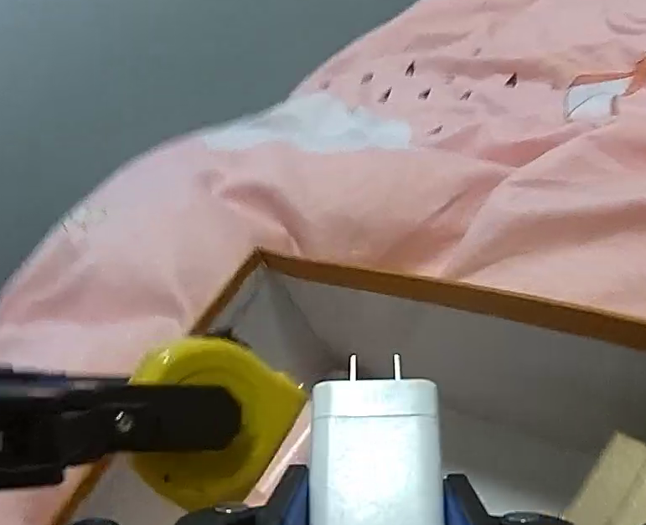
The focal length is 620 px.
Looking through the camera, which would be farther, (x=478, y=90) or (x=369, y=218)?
(x=478, y=90)

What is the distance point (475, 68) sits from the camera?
1.880 feet

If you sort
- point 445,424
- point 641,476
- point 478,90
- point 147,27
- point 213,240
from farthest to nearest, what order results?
point 147,27 → point 478,90 → point 213,240 → point 445,424 → point 641,476

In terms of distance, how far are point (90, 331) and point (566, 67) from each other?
445mm

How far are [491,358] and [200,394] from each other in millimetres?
138

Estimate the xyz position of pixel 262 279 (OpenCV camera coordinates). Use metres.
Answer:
(-0.031, 0.008, 0.324)

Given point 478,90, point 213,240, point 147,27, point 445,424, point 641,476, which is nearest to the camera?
point 641,476

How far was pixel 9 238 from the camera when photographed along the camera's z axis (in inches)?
51.97

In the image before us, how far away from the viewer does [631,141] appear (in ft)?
1.195

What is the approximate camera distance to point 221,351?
0.632ft

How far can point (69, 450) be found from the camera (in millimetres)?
123

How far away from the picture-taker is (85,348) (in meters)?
0.337

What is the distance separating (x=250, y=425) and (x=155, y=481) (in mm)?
35

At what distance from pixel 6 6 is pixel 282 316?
121.8 cm

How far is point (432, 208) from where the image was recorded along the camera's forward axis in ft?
1.346

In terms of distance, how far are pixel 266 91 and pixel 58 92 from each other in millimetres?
540

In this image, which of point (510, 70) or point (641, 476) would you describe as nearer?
point (641, 476)

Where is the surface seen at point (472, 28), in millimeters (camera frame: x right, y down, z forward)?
(159, -262, 650)

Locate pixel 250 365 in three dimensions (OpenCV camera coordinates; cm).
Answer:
(-2.3, 3.2, 19.7)

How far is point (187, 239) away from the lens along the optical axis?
1.289 ft

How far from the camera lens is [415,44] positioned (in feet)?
2.147

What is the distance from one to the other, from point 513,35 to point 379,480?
566 mm

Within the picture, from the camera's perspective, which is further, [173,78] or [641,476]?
[173,78]
